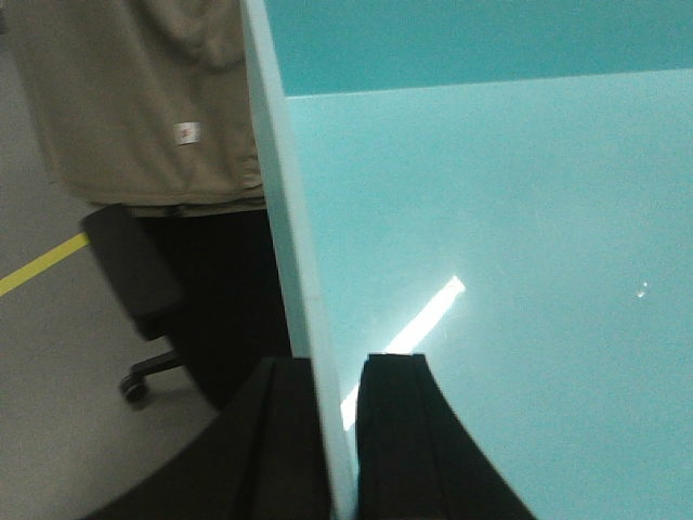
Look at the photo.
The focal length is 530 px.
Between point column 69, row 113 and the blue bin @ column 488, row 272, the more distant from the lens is point column 69, row 113.
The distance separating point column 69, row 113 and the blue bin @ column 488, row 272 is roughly 74 cm.
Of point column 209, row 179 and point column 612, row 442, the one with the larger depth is point column 209, row 179.
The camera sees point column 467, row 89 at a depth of 25 cm.
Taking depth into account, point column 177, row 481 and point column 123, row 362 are 153 cm apart.
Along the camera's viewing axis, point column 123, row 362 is 147 cm out.
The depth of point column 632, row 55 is 26 cm.
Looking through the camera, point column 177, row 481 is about 7 cm away.
